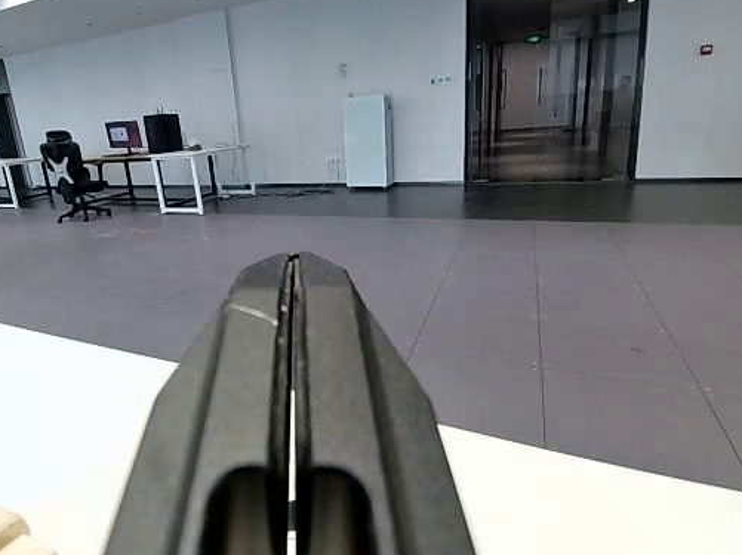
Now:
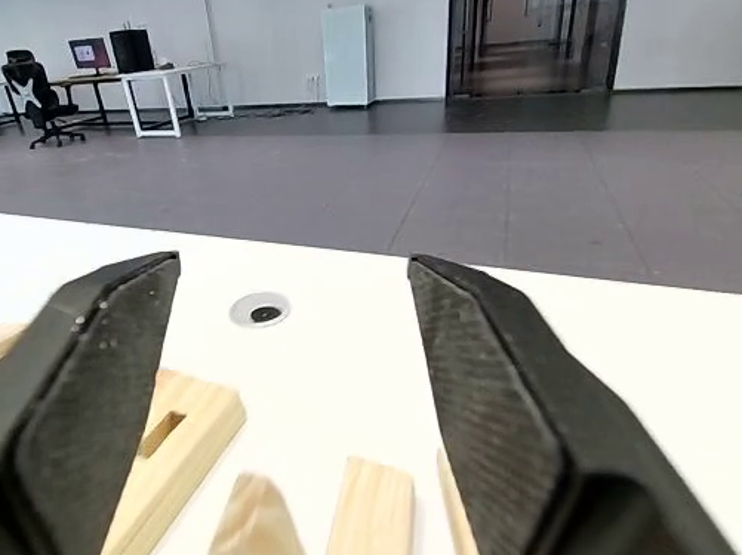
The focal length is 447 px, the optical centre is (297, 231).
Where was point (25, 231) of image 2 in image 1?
[35, 354]
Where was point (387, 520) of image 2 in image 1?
out of view
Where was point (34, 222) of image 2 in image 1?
[46, 341]
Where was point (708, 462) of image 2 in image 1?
out of view
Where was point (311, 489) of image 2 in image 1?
out of view
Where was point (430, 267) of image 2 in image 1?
on the gripper
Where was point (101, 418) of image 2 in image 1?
on the gripper
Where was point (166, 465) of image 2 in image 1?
out of view
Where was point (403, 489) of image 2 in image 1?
out of view
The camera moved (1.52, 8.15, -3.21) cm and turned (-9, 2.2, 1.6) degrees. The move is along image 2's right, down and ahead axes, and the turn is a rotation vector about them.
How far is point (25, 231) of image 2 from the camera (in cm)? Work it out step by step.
Match in image 1: (35, 354)
Lens distortion: small
With the camera's turn undone = (35, 354) rotated by (9, -2.2, -1.6) degrees = (23, 290)
Disparity in y = 290 - 231 = 59 px
Pixels from centre = 290 - 231 = 59 px
Depth = (focal length * move down - pixels from centre * move ahead) / disparity = (447 * 8.15 - 59 * (-3.21)) / 59 = (3643.05 - (-189.39)) / 59 = 3832.44 / 59 = 65.0 cm
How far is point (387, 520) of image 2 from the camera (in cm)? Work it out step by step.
Match in image 1: out of view, so can't triangulate
Depth by eye ~ 22.6 cm
